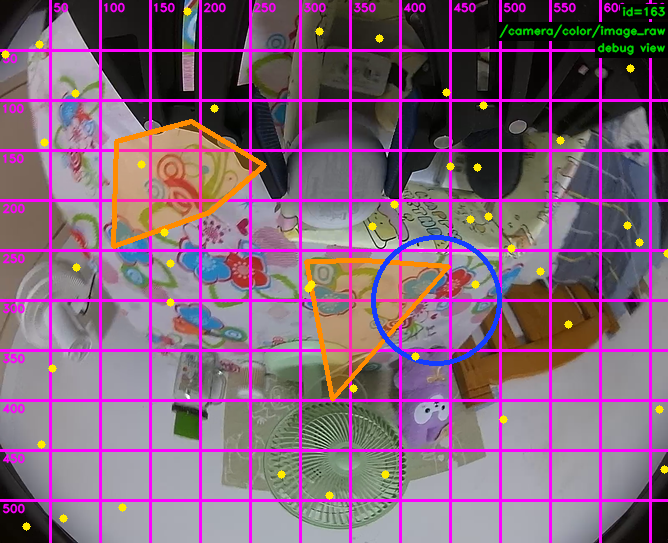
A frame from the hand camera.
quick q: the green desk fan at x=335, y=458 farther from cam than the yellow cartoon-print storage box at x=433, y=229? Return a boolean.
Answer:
True
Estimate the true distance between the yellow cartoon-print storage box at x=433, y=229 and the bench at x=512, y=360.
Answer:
25.0 inches
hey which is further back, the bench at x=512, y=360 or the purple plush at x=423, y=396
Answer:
The bench
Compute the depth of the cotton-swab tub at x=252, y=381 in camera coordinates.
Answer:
18.0 inches
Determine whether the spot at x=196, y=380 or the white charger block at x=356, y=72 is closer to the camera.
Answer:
The white charger block at x=356, y=72
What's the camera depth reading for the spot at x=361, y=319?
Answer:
15.7 inches
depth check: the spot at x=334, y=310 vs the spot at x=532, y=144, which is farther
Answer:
The spot at x=334, y=310
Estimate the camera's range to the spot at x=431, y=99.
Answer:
2.5 inches
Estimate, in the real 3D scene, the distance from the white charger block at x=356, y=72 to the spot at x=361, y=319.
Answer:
13.6 inches
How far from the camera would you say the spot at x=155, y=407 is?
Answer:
16.8 inches
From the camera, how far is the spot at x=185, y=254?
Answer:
10.8 inches
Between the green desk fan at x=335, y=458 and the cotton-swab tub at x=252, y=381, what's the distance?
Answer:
10.3 inches
